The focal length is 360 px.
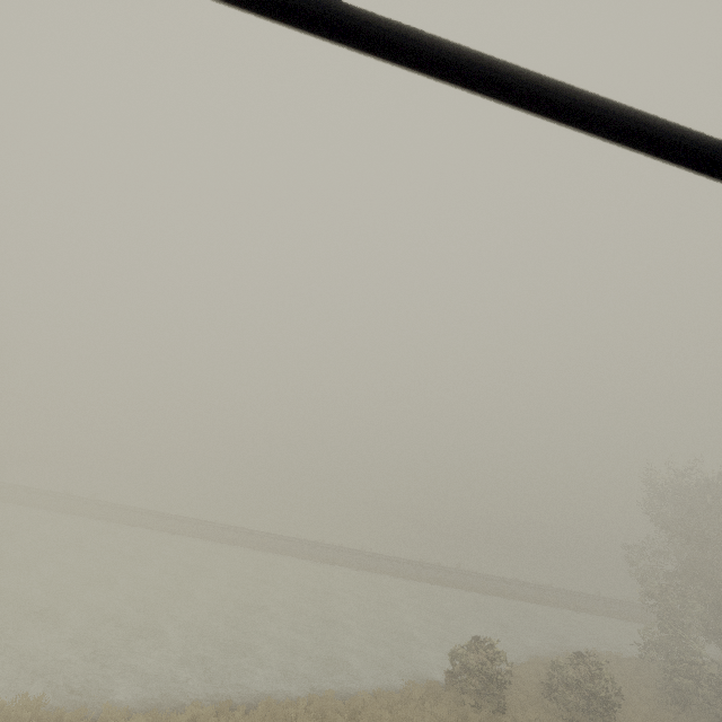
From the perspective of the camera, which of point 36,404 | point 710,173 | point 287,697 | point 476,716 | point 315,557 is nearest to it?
point 710,173

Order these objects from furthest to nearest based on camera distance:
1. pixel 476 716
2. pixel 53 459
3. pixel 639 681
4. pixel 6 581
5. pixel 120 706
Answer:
pixel 53 459 > pixel 639 681 > pixel 6 581 > pixel 476 716 > pixel 120 706

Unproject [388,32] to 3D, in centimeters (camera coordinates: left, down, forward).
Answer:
(-5, -63, 69)

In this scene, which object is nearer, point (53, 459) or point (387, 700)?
point (387, 700)

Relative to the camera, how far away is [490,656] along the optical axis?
1784 centimetres

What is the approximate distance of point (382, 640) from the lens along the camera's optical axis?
2366 centimetres

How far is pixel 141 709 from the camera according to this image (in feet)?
45.1

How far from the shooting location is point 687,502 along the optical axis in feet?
86.1

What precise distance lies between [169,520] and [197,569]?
34.3 ft

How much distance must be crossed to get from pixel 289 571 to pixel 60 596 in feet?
57.0

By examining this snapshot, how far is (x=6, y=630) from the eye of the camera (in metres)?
17.1

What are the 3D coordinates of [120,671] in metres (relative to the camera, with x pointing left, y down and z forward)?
(10.52, 13.58, 15.77)

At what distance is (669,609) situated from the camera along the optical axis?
23922mm

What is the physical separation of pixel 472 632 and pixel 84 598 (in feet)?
87.5

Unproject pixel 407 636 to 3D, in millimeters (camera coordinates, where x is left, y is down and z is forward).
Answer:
(-3226, 19006, 24875)

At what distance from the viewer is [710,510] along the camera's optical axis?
2462cm

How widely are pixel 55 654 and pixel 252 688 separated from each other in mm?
8859

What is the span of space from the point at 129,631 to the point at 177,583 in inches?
292

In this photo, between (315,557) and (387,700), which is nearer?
(387,700)

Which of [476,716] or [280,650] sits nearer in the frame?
[476,716]
